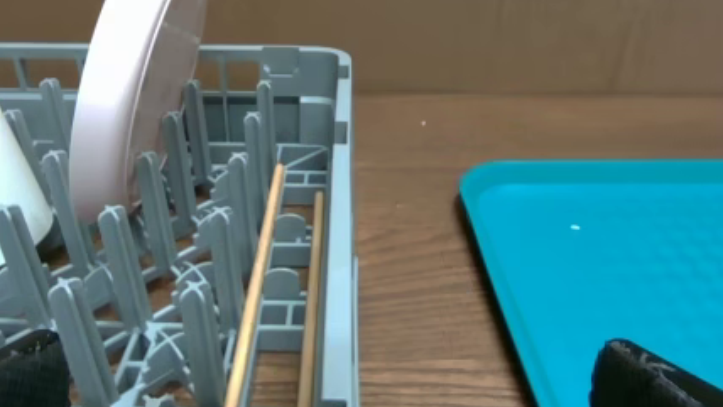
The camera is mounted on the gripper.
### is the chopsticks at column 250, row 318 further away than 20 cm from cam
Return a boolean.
True

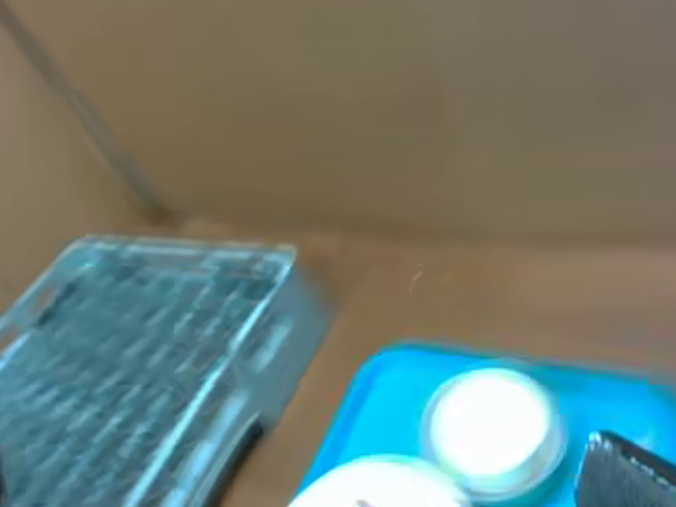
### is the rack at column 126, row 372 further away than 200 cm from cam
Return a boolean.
False

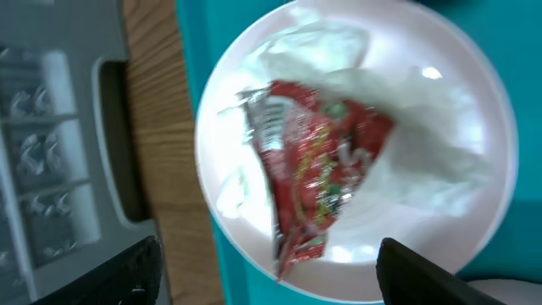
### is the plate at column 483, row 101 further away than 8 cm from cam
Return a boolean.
True

